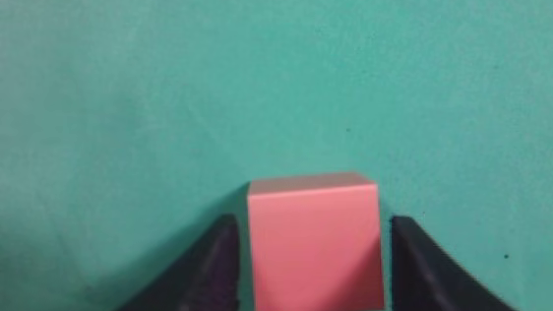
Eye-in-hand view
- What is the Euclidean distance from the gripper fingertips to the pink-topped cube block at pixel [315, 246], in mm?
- 9 millimeters
